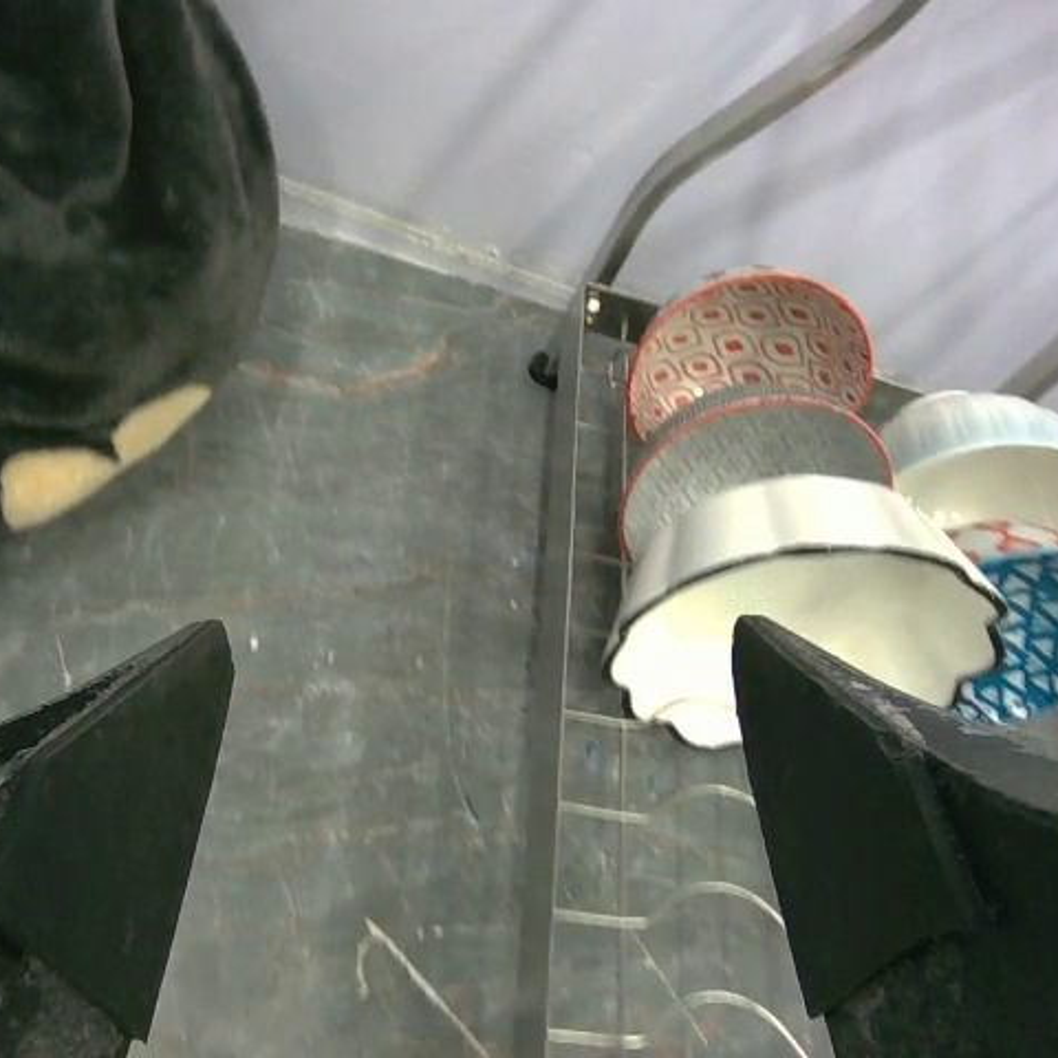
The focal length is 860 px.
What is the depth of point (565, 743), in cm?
38.7
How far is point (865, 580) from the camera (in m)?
0.333
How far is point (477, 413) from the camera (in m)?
0.476
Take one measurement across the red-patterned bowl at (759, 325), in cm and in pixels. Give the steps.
Physical size ~ 10.8 cm
Edge pixels: (634, 360), (866, 331)
Apparent size = sqrt((866 - 634)**2 + (360 - 331)**2) = 234 px
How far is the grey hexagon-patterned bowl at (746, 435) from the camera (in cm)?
34.5
